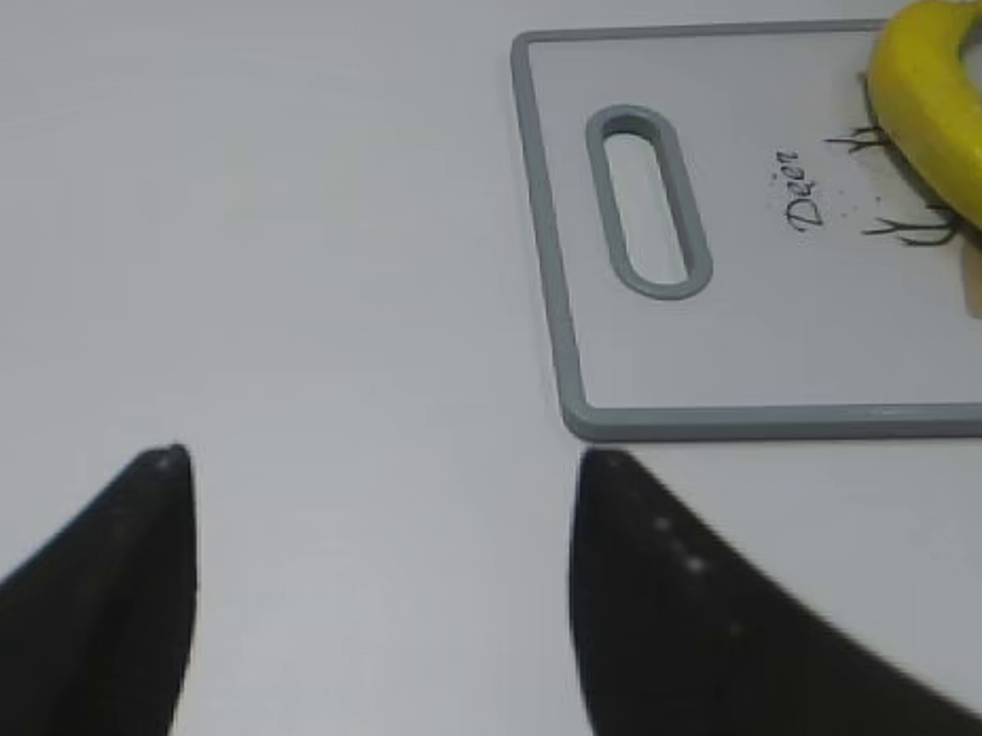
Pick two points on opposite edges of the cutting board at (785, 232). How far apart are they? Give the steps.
Real size ≈ 17.1 cm
Opposite edges: (539, 239), (964, 227)
Size in the image = sqrt((964 - 539)^2 + (239 - 227)^2) = 425 px
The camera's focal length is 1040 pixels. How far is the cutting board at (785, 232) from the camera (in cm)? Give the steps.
Distance = focal length * real size / size in the image = 1040 * 17.1 / 425 = 41.8 cm
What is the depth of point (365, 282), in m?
0.429
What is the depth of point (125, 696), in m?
0.093
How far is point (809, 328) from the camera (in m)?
0.398
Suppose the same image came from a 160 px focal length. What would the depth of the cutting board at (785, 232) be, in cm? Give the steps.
Distance = focal length * real size / size in the image = 160 * 17.1 / 425 = 6.4 cm
